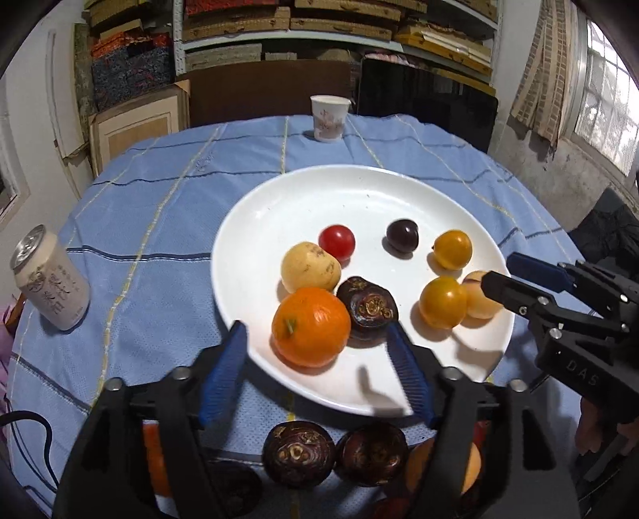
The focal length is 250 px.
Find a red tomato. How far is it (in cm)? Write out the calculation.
Location: (336, 240)
Edge pixels: (324, 228), (352, 253)
Size in pixels = sqrt((352 - 324)^2 + (253 - 228)^2) = 38 px
Physical size ≈ 3.0 cm
Depth = focal length * physical size / size in pixels = 250 * 3.0 / 38 = 19.7 cm
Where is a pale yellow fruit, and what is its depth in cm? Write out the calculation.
Location: (310, 268)
Edge pixels: (280, 268), (340, 266)
Size in pixels = sqrt((340 - 280)^2 + (268 - 266)^2) = 60 px
Physical size ≈ 4.0 cm
Depth = focal length * physical size / size in pixels = 250 * 4.0 / 60 = 16.7 cm
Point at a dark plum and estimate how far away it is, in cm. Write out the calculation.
Location: (402, 236)
Edge pixels: (402, 218), (402, 254)
Size in pixels = 254 - 218 = 36 px
Physical size ≈ 3.2 cm
Depth = focal length * physical size / size in pixels = 250 * 3.2 / 36 = 22.2 cm
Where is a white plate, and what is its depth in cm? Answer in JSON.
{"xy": [304, 192], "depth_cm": 25.5}
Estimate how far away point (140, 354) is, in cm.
14.2
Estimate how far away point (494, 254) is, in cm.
19.3
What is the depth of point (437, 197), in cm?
25.0
